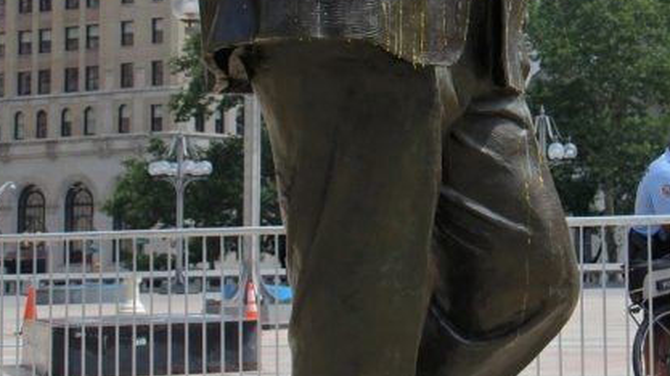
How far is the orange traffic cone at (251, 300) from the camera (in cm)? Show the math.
Edges: (252, 281), (251, 320)
Real size ≈ 21.7 cm
Size in pixels = √((252 - 251)² + (320 - 281)²) = 39 px
Focal length ≈ 1730 px
Depth = focal length · real size / size in pixels = 1730 · 21.7 / 39 = 962.6 cm
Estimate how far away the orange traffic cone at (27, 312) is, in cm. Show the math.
Edges: (30, 284), (20, 334)
Real size ≈ 31.3 cm
Size in pixels = √((30 - 20)² + (334 - 284)²) = 51 px
Depth = focal length · real size / size in pixels = 1730 · 31.3 / 51 = 1061.7 cm
